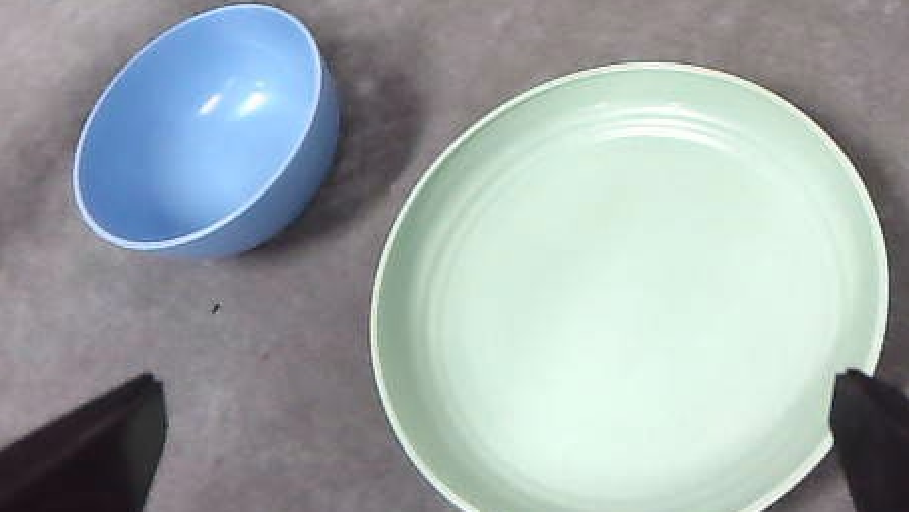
Input: How far laterally do the gripper fingers have to travel to be aligned with the bowl at column 210, row 130? A rough figure will do.
Output: Probably 16 cm to the left.
Input: The plate at column 627, row 303: nearer than 50 cm to the end effector's fingertips? (Y/N)
Output: Y
Input: How far away along the pointing direction is the bowl at column 210, row 130 from the gripper fingertips? A rough figure will do.
Output: About 36 cm along the axis.
